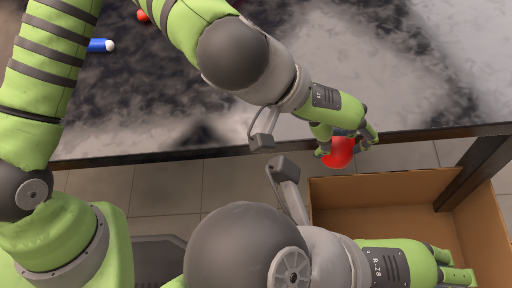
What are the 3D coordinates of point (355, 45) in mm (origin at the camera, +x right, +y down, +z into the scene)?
(220, -218, 808)

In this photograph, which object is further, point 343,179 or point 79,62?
point 343,179

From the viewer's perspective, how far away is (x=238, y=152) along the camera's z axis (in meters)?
0.766

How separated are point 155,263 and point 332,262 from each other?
3.461ft

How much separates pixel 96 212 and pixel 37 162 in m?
0.197

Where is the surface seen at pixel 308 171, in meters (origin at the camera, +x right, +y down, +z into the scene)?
(0.216, 0.113, 1.504)

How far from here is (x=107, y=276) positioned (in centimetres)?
68.7

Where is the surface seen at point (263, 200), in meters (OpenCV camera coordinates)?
(0.030, 0.229, 1.477)

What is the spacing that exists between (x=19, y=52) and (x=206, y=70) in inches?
14.03

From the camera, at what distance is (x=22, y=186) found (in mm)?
557

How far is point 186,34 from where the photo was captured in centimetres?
39.3

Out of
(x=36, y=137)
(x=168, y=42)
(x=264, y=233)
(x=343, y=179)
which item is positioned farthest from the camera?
(x=343, y=179)

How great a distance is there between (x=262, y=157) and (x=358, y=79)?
842 mm

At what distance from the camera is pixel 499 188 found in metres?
1.356

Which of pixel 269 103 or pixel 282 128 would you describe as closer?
pixel 269 103

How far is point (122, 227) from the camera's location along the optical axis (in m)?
0.769

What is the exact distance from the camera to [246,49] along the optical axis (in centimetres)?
35.9

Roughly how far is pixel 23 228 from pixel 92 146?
9.71 inches

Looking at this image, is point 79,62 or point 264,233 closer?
point 264,233

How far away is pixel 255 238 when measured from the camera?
0.649 feet

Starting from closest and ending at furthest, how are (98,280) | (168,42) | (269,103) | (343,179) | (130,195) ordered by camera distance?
(269,103) < (98,280) < (168,42) < (343,179) < (130,195)

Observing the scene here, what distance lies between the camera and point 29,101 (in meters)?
0.554

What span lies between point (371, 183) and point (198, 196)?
2.345ft
